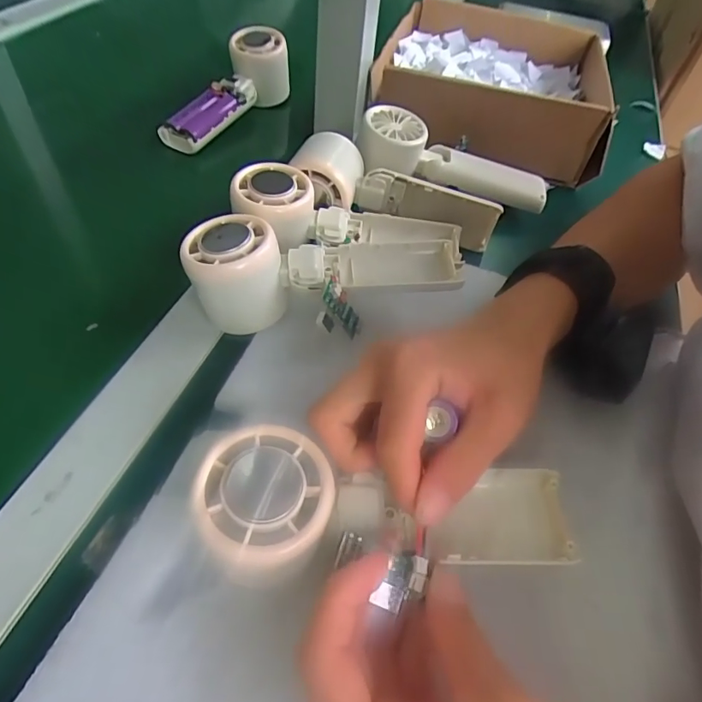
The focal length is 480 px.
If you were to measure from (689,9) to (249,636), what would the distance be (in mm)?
985

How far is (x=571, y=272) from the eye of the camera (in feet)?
0.90

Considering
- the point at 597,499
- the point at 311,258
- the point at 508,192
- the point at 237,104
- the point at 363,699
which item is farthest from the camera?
the point at 237,104

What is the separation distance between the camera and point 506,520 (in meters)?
0.23

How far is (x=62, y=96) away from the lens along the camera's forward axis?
64.7 cm

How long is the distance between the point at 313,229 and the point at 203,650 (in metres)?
0.26

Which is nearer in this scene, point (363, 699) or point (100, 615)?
point (363, 699)

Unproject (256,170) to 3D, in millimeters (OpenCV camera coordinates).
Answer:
(-65, -123, 329)

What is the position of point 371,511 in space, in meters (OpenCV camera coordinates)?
(0.009, 0.071, 0.213)

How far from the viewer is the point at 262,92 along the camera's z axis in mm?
485

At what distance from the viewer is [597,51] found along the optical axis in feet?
1.75

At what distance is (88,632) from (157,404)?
0.371ft

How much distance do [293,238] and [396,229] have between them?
83 millimetres

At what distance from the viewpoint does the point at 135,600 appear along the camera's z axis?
0.21 metres

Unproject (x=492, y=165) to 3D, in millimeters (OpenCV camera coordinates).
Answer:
(121, -158, 412)

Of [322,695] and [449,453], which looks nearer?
[322,695]

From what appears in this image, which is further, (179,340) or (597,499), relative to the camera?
(179,340)

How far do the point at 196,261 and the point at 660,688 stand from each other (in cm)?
30.3

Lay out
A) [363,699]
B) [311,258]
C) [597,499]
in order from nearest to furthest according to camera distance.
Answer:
[363,699] < [597,499] < [311,258]

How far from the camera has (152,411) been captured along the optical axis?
0.885 ft

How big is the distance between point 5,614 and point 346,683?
0.532 ft

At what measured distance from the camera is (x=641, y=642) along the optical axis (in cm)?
21.8

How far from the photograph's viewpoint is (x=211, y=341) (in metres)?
0.31
